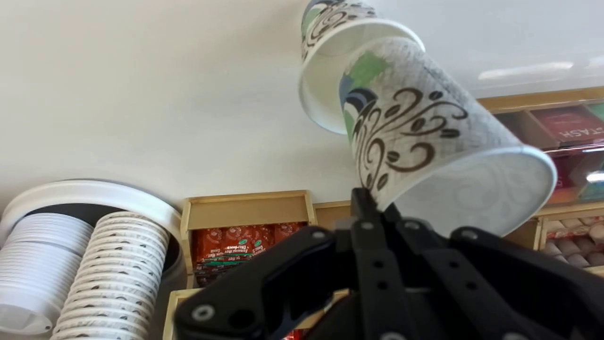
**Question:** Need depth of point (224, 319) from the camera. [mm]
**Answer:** I'd estimate 83mm.

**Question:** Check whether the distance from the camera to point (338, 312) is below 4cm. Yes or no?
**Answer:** No.

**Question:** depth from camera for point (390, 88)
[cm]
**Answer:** Roughly 16.1cm.

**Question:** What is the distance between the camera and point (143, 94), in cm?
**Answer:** 34.4cm or so.

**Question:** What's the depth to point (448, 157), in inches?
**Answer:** Its depth is about 5.1in.

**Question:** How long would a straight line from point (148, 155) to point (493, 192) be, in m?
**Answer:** About 0.357m apart.

